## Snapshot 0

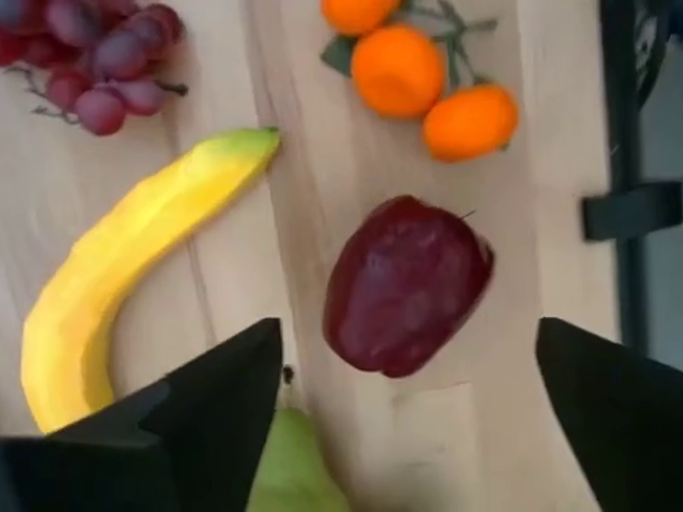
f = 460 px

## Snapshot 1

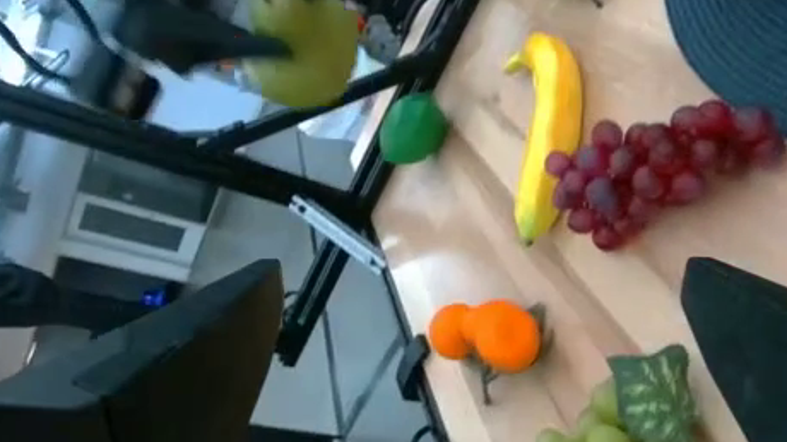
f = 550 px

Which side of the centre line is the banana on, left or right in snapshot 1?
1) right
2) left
1
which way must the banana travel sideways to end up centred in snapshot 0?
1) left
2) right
2
